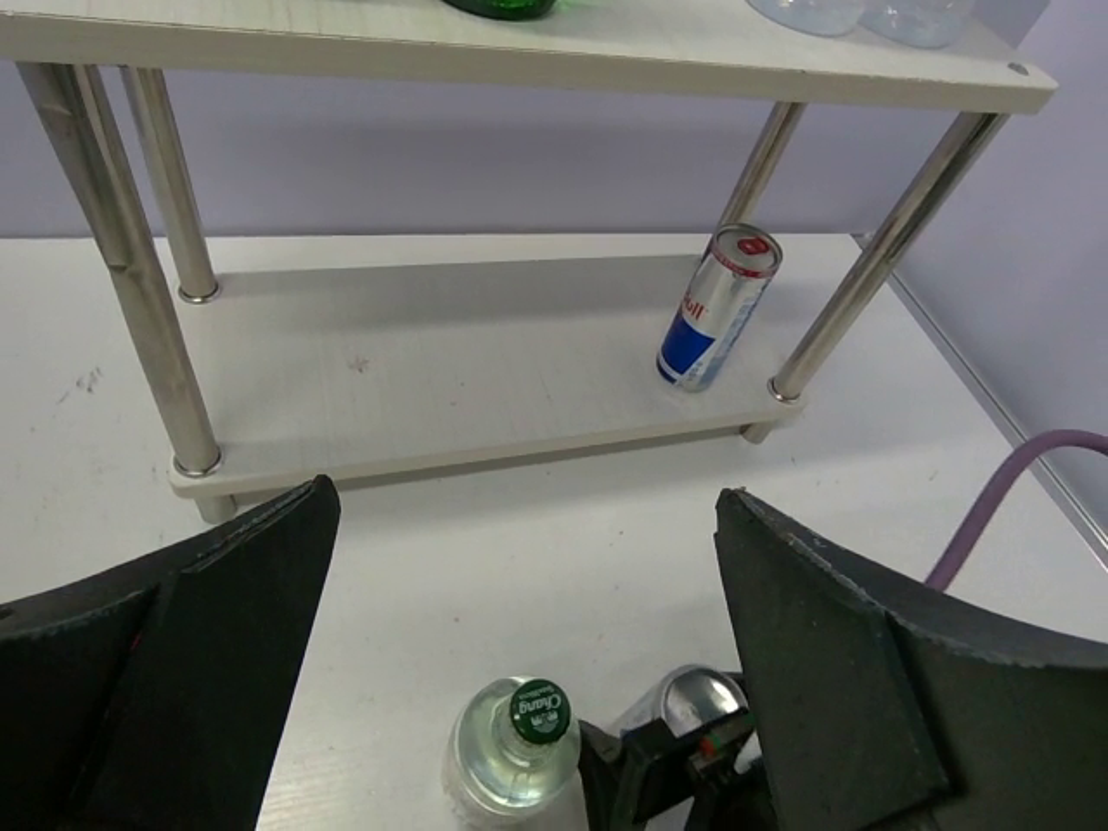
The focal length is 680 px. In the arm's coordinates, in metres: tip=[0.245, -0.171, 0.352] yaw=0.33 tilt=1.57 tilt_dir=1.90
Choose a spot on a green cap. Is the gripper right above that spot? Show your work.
Green cap: at (541, 710)
Where the gripper would land: (412, 795)
Error right in the image ≈ 0.045 m
Error up in the image ≈ 0.010 m
Image right, in the arm's axes = (cos(yaw), sin(yaw)) = (cos(0.33), sin(0.33)) = (0.946, 0.324)
Image up, in the arm's axes = (-sin(yaw), cos(yaw)) = (-0.324, 0.946)
Move = error right × image right + error up × image up = 0.045 × (0.946, 0.324) + 0.010 × (-0.324, 0.946) = (0.039, 0.024) m
Target = tip + move = (0.245, -0.171) + (0.039, 0.024) = (0.284, -0.147) m
Length of the move = √(0.039² + 0.024²) = 0.046 m
Lined up (within 0.02 m)? 0.046 ≥ 0.02, so no
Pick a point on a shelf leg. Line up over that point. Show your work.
Shelf leg: at (972, 130)
Where the gripper would land: (412, 795)
Error right in the image ≈ 0.255 m
Error up in the image ≈ 0.301 m
Image right, in the arm's axes = (cos(yaw), sin(yaw)) = (cos(0.33), sin(0.33)) = (0.946, 0.324)
Image up, in the arm's axes = (-sin(yaw), cos(yaw)) = (-0.324, 0.946)
Move = error right × image right + error up × image up = 0.255 × (0.946, 0.324) + 0.301 × (-0.324, 0.946) = (0.144, 0.367) m
Target = tip + move = (0.245, -0.171) + (0.144, 0.367) = (0.389, 0.196) m
Length of the move = √(0.144² + 0.367²) = 0.394 m
Lined up to begin with (within 0.02 m)? 0.394 ≥ 0.02, so no
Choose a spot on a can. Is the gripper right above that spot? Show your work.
Can: at (745, 258)
Where the gripper would land: (412, 795)
Error right in the image ≈ 0.171 m
Error up in the image ≈ 0.307 m
Image right, in the arm's axes = (cos(yaw), sin(yaw)) = (cos(0.33), sin(0.33)) = (0.946, 0.324)
Image up, in the arm's axes = (-sin(yaw), cos(yaw)) = (-0.324, 0.946)
Move = error right × image right + error up × image up = 0.171 × (0.946, 0.324) + 0.307 × (-0.324, 0.946) = (0.062, 0.346) m
Target = tip + move = (0.245, -0.171) + (0.062, 0.346) = (0.307, 0.175) m
Length of the move = √(0.062² + 0.346²) = 0.352 m
Lined up (within 0.02 m)? 0.352 ≥ 0.02, so no
